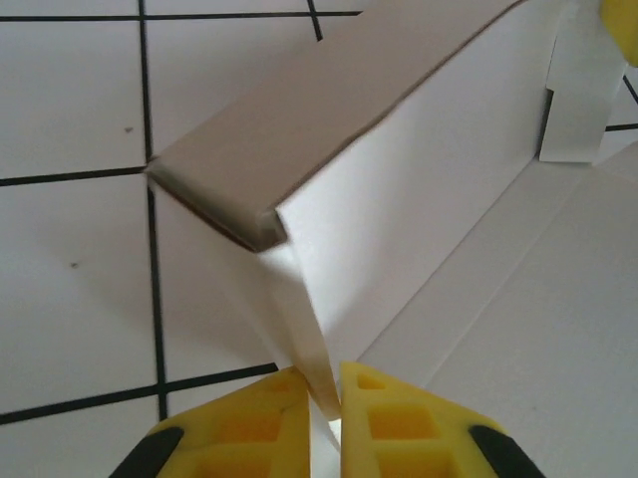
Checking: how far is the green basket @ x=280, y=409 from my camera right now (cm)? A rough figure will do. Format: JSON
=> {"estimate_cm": null}
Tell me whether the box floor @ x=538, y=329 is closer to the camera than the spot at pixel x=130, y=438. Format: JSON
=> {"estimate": false}
